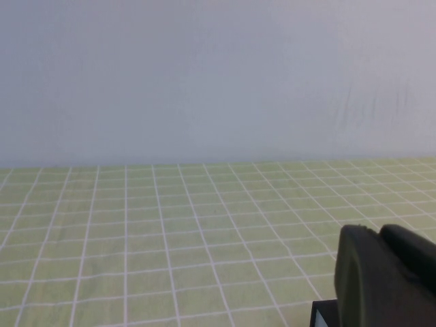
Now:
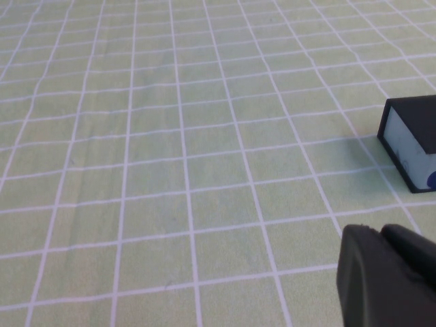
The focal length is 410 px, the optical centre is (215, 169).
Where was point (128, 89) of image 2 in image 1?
[76, 278]
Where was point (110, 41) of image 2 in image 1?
[64, 227]
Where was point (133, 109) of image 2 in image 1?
[78, 301]
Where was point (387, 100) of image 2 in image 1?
[314, 302]
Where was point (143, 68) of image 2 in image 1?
[93, 256]
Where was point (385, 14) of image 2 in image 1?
[312, 210]
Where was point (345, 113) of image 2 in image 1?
[280, 308]
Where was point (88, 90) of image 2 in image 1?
[36, 279]
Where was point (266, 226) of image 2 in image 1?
out of view
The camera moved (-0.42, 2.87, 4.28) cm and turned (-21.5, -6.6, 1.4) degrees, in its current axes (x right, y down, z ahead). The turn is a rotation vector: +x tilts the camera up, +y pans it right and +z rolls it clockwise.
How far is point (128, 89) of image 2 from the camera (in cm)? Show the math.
In image 1: (76, 278)
Lens distortion: small
Corrected for the turn = (76, 278) rotated by (21.5, 6.6, -1.4) degrees = (131, 123)
Parallax in y = 123 − 89 = 34 px
Pixels from centre = 123 − 169 = -46 px
Depth = (focal length × move down − pixels from centre × move ahead) ÷ parallax = (410 × 2.87 − (-46) × 4.28) ÷ 34 = (1176.7 − (-196.88)) ÷ 34 = 1373.58 ÷ 34 = 40.4 cm
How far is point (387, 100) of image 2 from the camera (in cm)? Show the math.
In image 1: (314, 302)
Lens distortion: small
Corrected for the turn = (314, 302) rotated by (21.5, 6.6, -1.4) degrees = (361, 142)
Parallax in y = 142 − 100 = 42 px
Pixels from centre = 142 − 169 = -27 px
Depth = (focal length × move down − pixels from centre × move ahead) ÷ parallax = (410 × 2.87 − (-27) × 4.28) ÷ 42 = (1176.7 − (-115.56)) ÷ 42 = 1292.26 ÷ 42 = 30.8 cm
